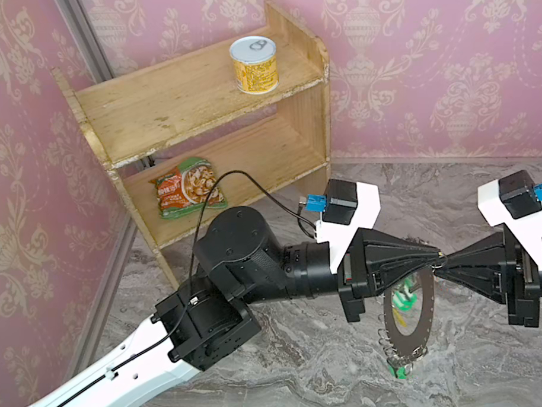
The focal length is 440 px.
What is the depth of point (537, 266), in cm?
40.7
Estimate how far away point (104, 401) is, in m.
0.40
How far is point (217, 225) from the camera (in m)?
0.40
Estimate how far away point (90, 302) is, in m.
1.01
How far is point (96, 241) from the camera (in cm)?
103.3
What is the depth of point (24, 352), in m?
0.79
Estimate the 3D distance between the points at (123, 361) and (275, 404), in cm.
47.6
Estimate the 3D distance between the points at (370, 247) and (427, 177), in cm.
80.9
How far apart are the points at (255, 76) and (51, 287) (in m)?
0.59
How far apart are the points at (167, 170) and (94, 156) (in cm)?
30.3
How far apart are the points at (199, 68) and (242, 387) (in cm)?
60.1
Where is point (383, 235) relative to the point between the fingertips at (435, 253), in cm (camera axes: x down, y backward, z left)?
-1.9, 0.6, 5.4
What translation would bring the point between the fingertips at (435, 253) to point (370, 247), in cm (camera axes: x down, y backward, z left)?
-0.8, 2.0, 6.9
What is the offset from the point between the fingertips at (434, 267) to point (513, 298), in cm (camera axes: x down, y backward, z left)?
2.5, 3.7, -7.0
